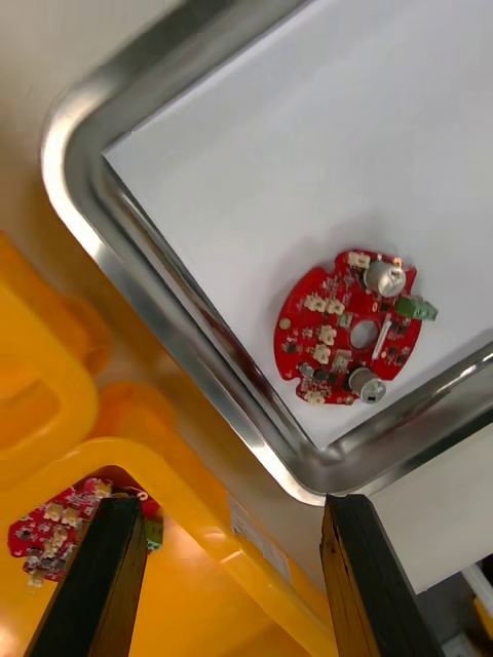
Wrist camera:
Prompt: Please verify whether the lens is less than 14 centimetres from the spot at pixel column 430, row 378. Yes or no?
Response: No

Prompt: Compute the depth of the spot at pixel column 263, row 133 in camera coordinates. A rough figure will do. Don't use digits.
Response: Twenty centimetres

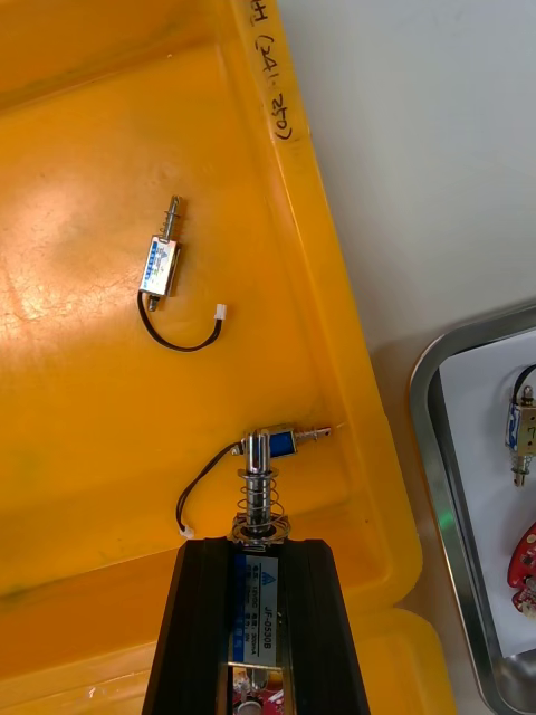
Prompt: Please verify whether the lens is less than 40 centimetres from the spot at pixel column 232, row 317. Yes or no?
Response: Yes

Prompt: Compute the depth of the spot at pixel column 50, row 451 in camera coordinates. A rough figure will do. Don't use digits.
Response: Twenty-six centimetres

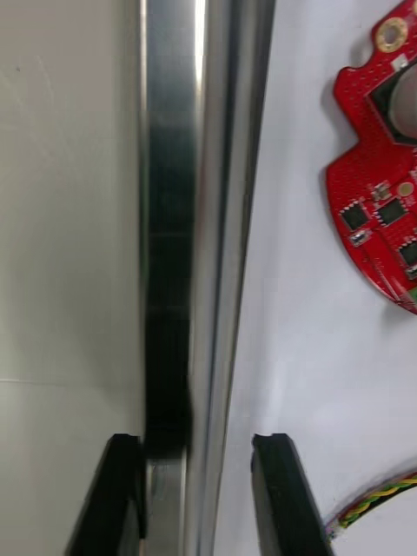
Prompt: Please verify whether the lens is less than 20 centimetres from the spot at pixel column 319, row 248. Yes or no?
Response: Yes

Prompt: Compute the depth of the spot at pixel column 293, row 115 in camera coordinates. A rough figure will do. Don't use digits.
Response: Eight centimetres

